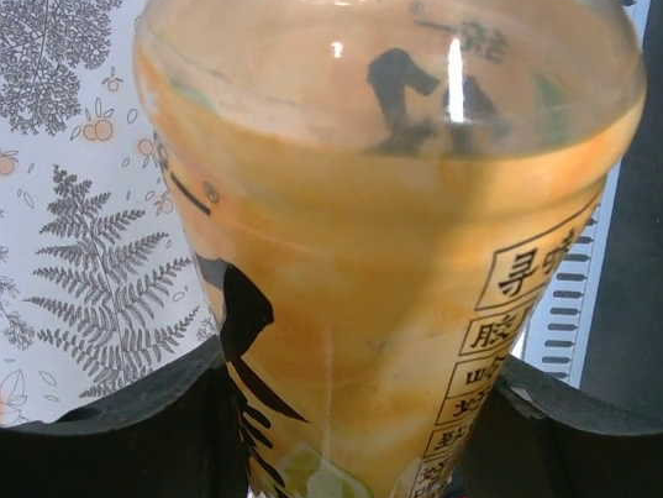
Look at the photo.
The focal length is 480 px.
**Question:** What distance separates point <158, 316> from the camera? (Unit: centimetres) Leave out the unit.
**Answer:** 29.3

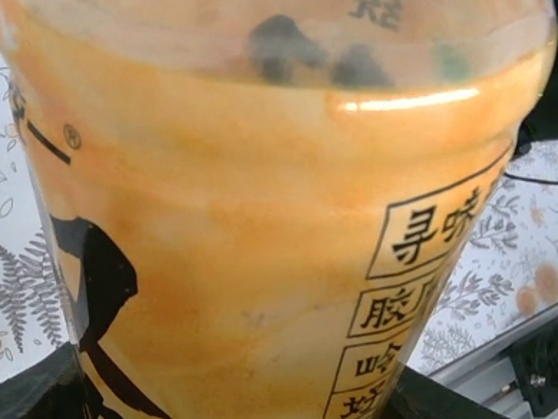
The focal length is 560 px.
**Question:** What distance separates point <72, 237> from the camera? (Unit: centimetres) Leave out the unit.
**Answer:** 6.3

